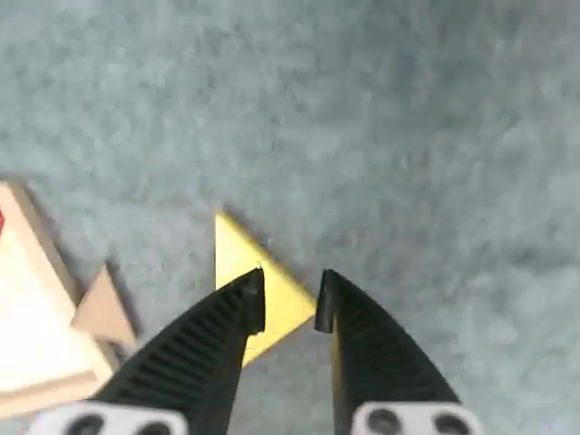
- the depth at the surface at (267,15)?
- 16.2 centimetres, roughly.
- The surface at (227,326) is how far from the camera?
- The camera is 10.4 centimetres from the surface at (227,326).
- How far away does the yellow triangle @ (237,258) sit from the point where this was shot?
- I'd estimate 18.6 centimetres.
